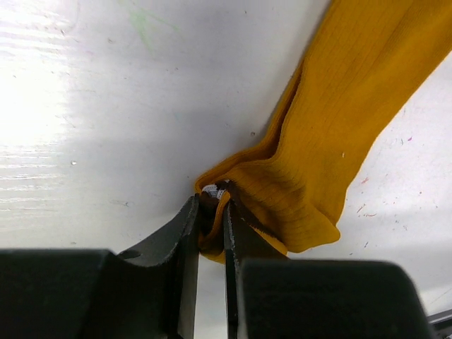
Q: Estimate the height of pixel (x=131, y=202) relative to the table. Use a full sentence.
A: Pixel (x=131, y=202) is 0.0in above the table.
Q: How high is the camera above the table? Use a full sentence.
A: The lens's height over the table is 4.9in.
